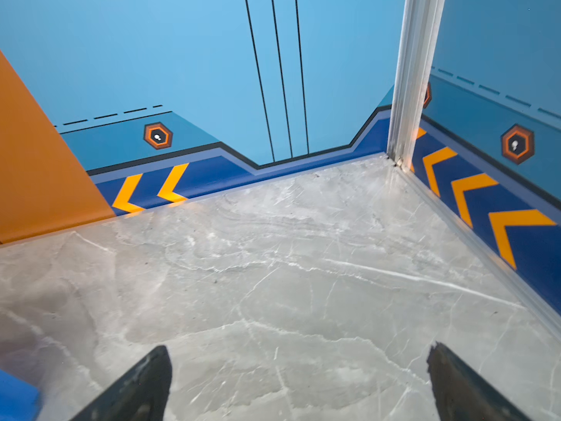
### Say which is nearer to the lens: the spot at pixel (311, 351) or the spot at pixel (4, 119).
The spot at pixel (311, 351)

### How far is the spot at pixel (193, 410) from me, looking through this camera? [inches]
10.0 in

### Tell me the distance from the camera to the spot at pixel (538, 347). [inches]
9.2 in

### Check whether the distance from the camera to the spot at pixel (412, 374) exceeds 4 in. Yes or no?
Yes

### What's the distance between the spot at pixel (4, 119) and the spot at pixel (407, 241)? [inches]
23.7 in

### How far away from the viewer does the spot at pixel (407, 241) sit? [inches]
13.8 in

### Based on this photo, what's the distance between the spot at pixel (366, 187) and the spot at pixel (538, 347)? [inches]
11.4 in

